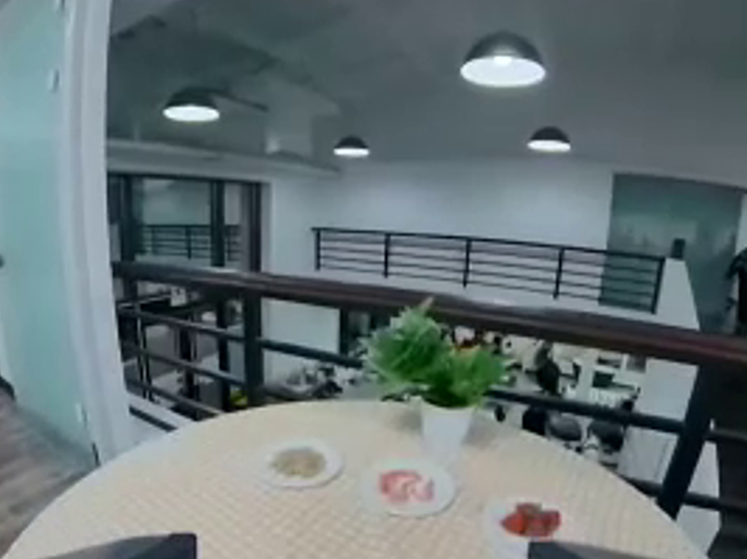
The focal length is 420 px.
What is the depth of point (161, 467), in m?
0.720
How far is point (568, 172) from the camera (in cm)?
582.4
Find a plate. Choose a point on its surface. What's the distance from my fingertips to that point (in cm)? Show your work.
Where the fingertips would meet: at (320, 539), depth ≈ 10.7 cm
Plate: at (422, 487), depth ≈ 68.3 cm
Forward = object depth − fingertip depth = 68.3 − 10.7 = 57.6 cm
Right of the fingertips ≈ 13.6 cm
Down from the fingertips ≈ 19.4 cm
Straight-line distance = √(forward² + right² + down²) = √(57.6² + 13.6² + 19.4²) = 62.3 cm
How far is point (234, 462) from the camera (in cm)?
74.8
